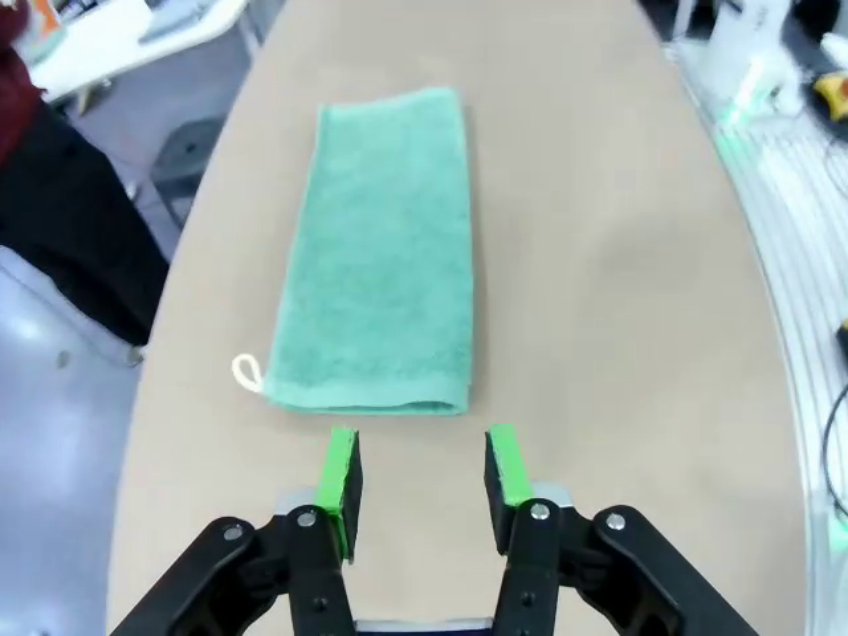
Width across the mint-green towel at [372, 338], please. Report lengths in centimetres. No need to be exact. Tell me briefly.
Answer: 17 cm or so.
How far is the mint-green towel at [372, 338] from where the picture was taken? Report lengths in centimetres. No need to be exact. Tell me briefly.
Answer: Estimated at 40 cm.
